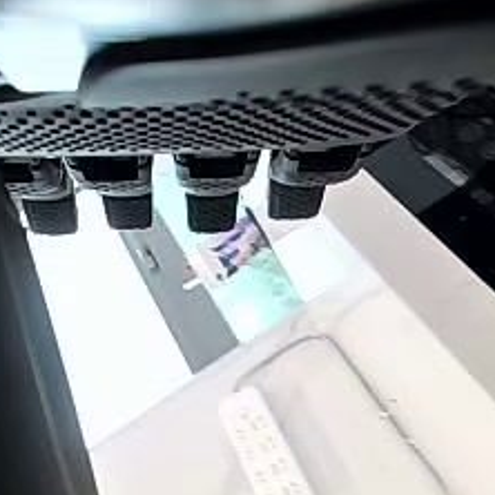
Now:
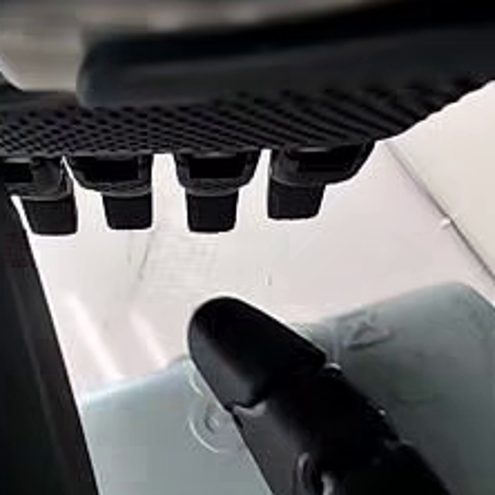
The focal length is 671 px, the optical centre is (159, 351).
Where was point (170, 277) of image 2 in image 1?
out of view
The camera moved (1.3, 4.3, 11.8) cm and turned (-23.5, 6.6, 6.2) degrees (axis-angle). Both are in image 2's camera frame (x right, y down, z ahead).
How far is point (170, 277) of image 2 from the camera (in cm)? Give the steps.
Same point in image 1: out of view, so can't triangulate
Depth ≈ 86.2 cm
